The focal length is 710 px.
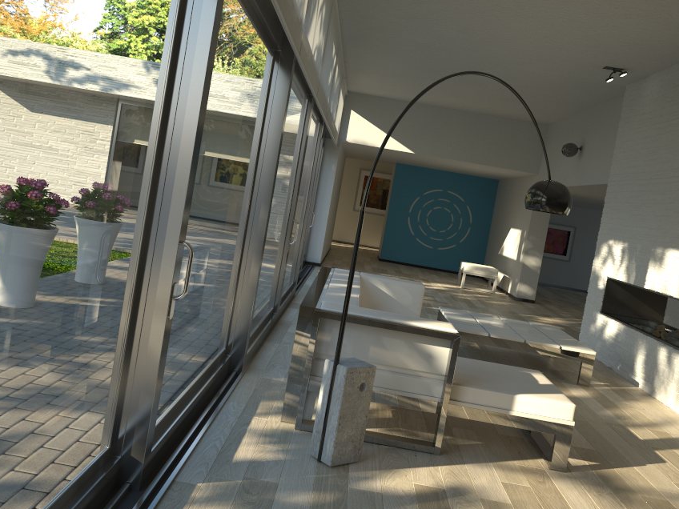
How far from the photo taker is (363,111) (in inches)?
476

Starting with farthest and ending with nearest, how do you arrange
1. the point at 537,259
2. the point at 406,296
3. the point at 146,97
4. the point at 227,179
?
the point at 537,259 > the point at 406,296 > the point at 227,179 > the point at 146,97

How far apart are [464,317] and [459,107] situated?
230 inches

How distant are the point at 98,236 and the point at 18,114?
2.28 feet

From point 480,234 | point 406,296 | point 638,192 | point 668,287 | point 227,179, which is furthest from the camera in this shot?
point 480,234

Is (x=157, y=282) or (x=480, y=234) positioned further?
(x=480, y=234)

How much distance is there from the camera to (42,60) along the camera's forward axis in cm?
164

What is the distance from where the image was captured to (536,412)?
3.82m

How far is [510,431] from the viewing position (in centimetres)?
441

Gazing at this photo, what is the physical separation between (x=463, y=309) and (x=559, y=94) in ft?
10.3

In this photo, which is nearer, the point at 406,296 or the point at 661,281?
the point at 406,296

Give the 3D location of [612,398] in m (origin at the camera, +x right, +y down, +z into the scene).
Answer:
(2.23, 1.17, 5.83)

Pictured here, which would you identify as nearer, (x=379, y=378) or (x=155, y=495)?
(x=155, y=495)

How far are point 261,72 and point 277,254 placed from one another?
85.5 inches

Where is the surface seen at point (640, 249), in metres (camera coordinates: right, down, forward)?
(2.94, -0.05, 6.95)

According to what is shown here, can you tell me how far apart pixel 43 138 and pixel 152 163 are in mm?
926

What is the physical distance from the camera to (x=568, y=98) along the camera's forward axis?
9.42 meters

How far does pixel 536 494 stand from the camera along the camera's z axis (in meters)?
3.44

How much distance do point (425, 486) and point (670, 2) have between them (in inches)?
156

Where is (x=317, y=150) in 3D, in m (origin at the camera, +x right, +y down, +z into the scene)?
(-0.26, -1.21, 8.27)

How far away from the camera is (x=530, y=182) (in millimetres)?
12582

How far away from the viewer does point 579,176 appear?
32.2 ft

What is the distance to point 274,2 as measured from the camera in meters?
3.19
